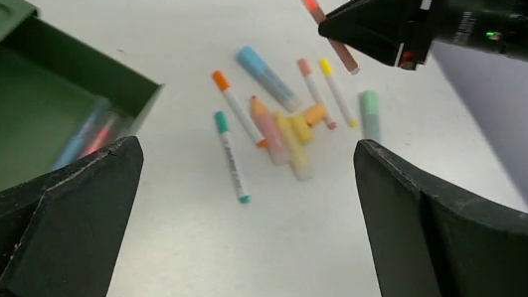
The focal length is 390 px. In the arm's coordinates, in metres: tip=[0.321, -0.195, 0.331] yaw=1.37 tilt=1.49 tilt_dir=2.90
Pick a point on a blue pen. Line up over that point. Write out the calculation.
Blue pen: pixel (76, 143)
Spot straight below the gripper: (124, 278)
Offset right in the image ≈ -0.069 m
Offset up in the image ≈ 0.062 m
Image right, in the arm's axes = (cos(yaw), sin(yaw)) = (cos(1.37), sin(1.37)) = (0.199, 0.980)
Image up, in the arm's axes = (-sin(yaw), cos(yaw)) = (-0.980, 0.199)
Move = offset right * image right + offset up * image up = -0.069 * (0.199, 0.980) + 0.062 * (-0.980, 0.199) = (-0.074, -0.055) m
Target = tip + move = (0.321, -0.195) + (-0.074, -0.055) = (0.247, -0.250) m
Distance to move = sqrt((-0.074)^2 + (-0.055)^2) = 0.092 m
Lined up already (within 0.02 m)? 0.092 >= 0.02, so no
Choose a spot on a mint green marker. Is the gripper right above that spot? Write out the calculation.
Mint green marker: pixel (220, 118)
Spot straight below the gripper: (124, 278)
Offset right in the image ≈ 0.082 m
Offset up in the image ≈ 0.200 m
Image right, in the arm's axes = (cos(yaw), sin(yaw)) = (cos(1.37), sin(1.37)) = (0.199, 0.980)
Image up, in the arm's axes = (-sin(yaw), cos(yaw)) = (-0.980, 0.199)
Move = offset right * image right + offset up * image up = 0.082 * (0.199, 0.980) + 0.200 * (-0.980, 0.199) = (-0.180, 0.120) m
Target = tip + move = (0.321, -0.195) + (-0.180, 0.120) = (0.141, -0.075) m
Distance to move = sqrt((-0.180)^2 + 0.120^2) = 0.216 m
Lined up (within 0.02 m)? 0.216 >= 0.02, so no
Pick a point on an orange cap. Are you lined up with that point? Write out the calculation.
Orange cap: pixel (218, 74)
Spot straight below the gripper: (124, 278)
Offset right in the image ≈ 0.072 m
Offset up in the image ≈ 0.267 m
Image right, in the arm's axes = (cos(yaw), sin(yaw)) = (cos(1.37), sin(1.37)) = (0.199, 0.980)
Image up, in the arm's axes = (-sin(yaw), cos(yaw)) = (-0.980, 0.199)
Move = offset right * image right + offset up * image up = 0.072 * (0.199, 0.980) + 0.267 * (-0.980, 0.199) = (-0.247, 0.124) m
Target = tip + move = (0.321, -0.195) + (-0.247, 0.124) = (0.074, -0.071) m
Distance to move = sqrt((-0.247)^2 + 0.124^2) = 0.276 m
Lined up (within 0.02 m)? 0.276 >= 0.02, so no
